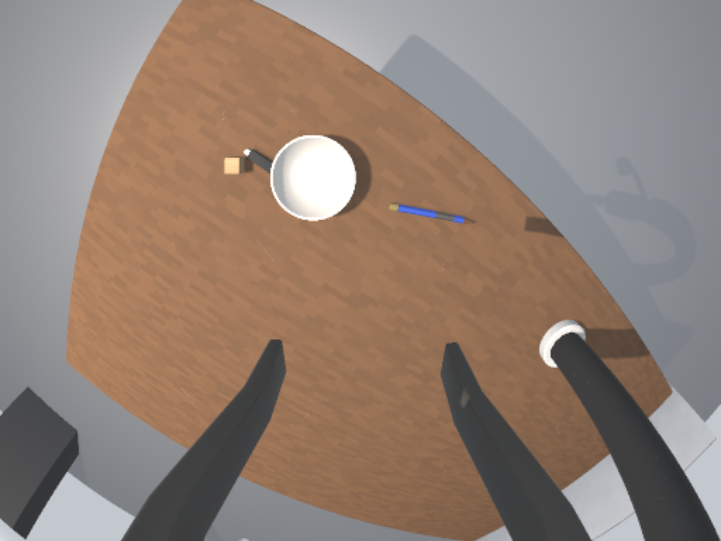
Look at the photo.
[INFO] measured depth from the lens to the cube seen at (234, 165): 37 cm
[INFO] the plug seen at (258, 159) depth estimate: 38 cm
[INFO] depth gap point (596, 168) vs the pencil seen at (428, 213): 61 cm
